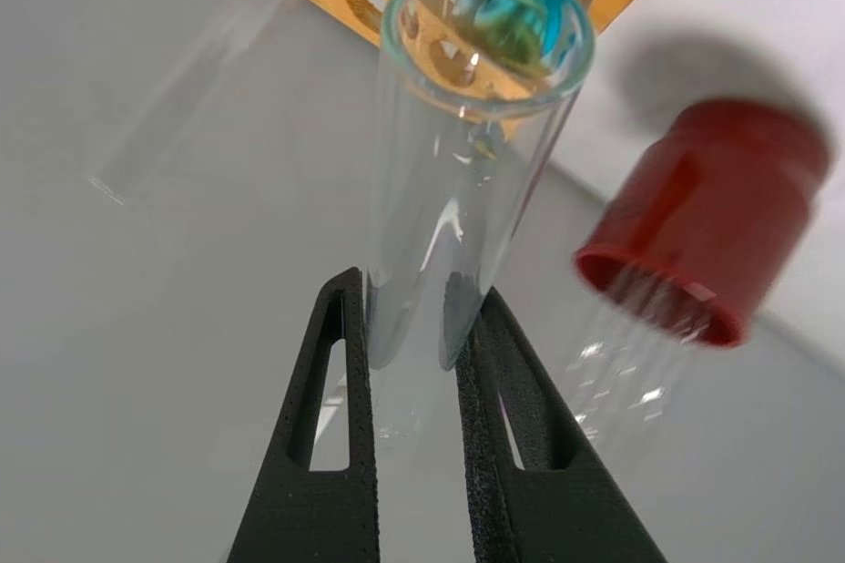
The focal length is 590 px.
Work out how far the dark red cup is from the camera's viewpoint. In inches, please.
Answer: Estimated at 9.5 inches.
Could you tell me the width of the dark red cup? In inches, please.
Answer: Something like 2.9 inches.
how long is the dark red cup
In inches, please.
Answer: close to 4.4 inches
